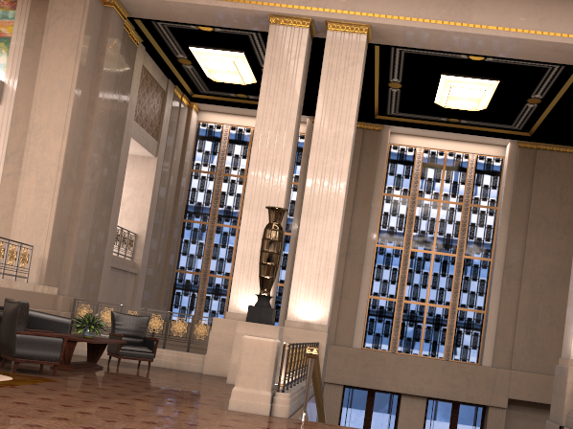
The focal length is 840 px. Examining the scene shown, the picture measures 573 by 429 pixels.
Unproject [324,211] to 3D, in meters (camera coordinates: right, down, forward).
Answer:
(0.65, -0.05, 14.49)

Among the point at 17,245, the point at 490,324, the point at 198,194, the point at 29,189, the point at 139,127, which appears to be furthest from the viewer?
the point at 198,194

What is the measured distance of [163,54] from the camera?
739 inches

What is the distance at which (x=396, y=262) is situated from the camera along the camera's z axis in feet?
70.7

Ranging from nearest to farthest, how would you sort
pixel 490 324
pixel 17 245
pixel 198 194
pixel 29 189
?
pixel 17 245 < pixel 29 189 < pixel 490 324 < pixel 198 194

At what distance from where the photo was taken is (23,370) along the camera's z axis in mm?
10297

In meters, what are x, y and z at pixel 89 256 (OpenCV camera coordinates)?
(-3.71, 0.79, 15.99)

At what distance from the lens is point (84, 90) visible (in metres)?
15.0

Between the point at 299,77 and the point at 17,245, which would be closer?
the point at 17,245

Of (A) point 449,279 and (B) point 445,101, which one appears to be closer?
(B) point 445,101

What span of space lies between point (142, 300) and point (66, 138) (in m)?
6.48

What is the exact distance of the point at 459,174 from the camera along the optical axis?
855 inches

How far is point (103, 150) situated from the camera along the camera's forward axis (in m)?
15.7

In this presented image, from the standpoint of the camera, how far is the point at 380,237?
71.2 ft

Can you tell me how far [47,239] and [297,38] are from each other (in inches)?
217

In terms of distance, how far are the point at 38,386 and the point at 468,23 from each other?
9564mm

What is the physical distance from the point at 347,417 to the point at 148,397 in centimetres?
1240

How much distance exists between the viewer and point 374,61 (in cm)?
1691

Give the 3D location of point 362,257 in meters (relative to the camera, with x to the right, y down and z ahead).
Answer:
(1.91, 1.07, 21.04)

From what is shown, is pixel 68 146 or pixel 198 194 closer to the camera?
pixel 68 146

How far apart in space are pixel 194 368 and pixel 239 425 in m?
6.63

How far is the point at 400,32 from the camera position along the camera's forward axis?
14980 mm

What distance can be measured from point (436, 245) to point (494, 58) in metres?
6.63
